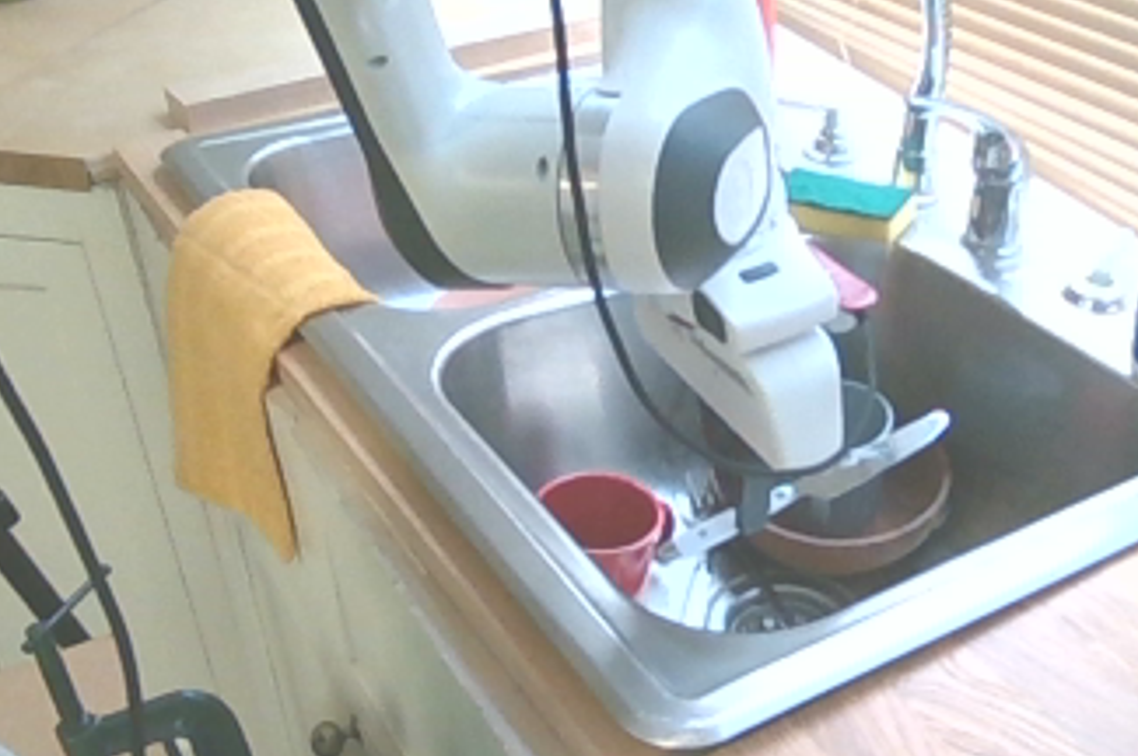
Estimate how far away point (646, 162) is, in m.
0.606
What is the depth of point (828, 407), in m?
0.732
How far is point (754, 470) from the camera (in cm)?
83.8
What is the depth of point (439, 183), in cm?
64.3
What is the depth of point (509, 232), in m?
0.640
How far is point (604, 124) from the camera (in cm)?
61.7
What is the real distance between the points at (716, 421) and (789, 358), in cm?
13.1
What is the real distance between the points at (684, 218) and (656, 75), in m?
0.070
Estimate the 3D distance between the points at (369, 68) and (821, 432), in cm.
29.1
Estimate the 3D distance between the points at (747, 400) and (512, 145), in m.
0.200
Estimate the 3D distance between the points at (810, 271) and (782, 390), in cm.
6.5
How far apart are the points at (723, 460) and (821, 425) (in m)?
0.133
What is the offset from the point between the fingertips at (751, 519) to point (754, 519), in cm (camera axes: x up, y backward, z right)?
0.0, 1.5, 0.2
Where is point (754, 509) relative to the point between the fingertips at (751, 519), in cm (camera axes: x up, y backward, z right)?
0.7, 2.2, 0.2
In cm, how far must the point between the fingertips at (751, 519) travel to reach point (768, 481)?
4.2
